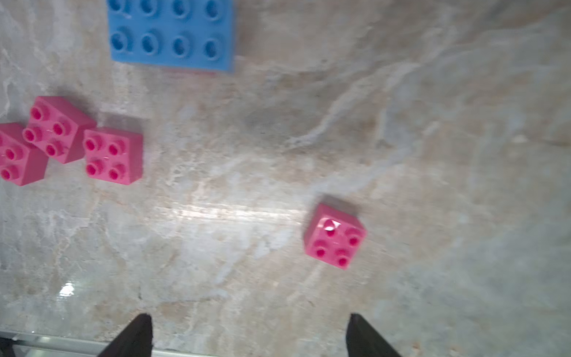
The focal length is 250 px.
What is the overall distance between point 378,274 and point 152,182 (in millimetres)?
190

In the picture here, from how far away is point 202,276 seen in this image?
0.663 ft

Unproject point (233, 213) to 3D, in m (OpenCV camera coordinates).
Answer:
(-0.042, 0.025, 0.188)

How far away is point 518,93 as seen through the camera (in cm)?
17.2

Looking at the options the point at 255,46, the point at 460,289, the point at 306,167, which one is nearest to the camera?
the point at 255,46

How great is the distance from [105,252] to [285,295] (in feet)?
0.52

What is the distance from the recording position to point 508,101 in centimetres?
17.3

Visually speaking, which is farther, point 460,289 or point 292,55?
point 460,289

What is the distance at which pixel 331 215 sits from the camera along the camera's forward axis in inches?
6.80

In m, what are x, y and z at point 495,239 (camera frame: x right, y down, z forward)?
(0.149, 0.041, 0.197)

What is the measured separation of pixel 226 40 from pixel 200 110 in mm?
58

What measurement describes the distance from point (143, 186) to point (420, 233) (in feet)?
0.70

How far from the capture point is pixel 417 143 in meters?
0.18

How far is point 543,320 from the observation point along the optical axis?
21.7cm

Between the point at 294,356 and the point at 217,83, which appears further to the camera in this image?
the point at 294,356

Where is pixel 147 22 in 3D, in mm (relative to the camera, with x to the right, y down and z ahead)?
(-70, -73, 118)

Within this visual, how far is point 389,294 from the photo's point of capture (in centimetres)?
20.9

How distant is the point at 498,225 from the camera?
194mm

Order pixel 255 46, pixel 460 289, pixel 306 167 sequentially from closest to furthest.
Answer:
pixel 255 46
pixel 306 167
pixel 460 289

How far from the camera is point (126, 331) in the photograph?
0.07m

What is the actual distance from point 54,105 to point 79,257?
12.5 centimetres

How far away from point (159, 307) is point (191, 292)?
0.122 ft

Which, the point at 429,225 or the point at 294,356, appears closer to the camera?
the point at 429,225
